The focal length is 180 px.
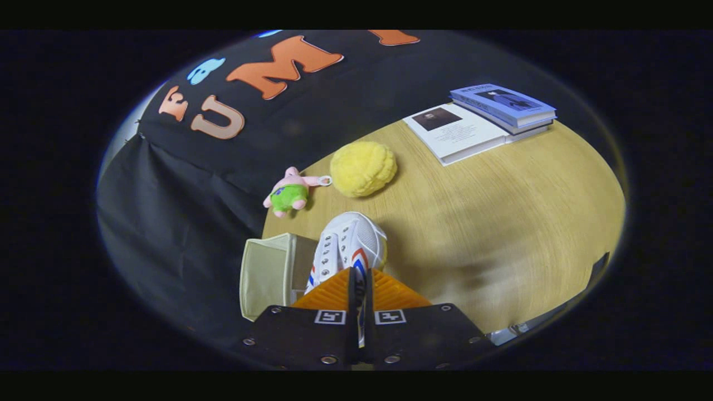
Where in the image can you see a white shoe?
[347,244]

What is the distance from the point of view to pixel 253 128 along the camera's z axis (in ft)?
1.872

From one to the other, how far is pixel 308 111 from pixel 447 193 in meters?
0.566

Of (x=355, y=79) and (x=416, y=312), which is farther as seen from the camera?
(x=355, y=79)

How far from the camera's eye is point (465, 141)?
30.2 cm

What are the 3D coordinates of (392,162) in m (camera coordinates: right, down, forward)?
(0.063, -0.105, 0.353)

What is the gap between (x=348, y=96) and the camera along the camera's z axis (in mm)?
516

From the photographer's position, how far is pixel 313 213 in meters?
0.536

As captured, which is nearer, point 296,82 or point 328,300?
point 328,300

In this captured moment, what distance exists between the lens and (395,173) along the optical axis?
405 mm

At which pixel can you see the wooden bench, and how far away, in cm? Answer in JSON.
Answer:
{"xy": [501, 223], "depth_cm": 21.8}

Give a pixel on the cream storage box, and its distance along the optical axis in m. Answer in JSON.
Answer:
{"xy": [267, 275], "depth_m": 0.368}

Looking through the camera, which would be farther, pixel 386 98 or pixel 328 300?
pixel 386 98

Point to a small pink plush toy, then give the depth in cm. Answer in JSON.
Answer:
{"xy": [289, 192], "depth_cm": 51.8}

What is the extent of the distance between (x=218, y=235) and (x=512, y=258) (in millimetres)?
1193

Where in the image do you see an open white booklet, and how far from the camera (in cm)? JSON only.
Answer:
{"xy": [454, 133], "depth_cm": 32.7}

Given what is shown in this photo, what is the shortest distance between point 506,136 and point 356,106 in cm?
49.9

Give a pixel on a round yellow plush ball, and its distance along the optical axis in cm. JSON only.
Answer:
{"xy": [362, 169], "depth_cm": 35.1}

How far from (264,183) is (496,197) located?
1.006 m

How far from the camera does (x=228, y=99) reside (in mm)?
409

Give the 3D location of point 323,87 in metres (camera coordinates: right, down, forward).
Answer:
(-0.123, -0.460, 0.470)

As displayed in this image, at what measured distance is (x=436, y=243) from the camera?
0.898 ft

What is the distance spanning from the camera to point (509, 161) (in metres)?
0.247
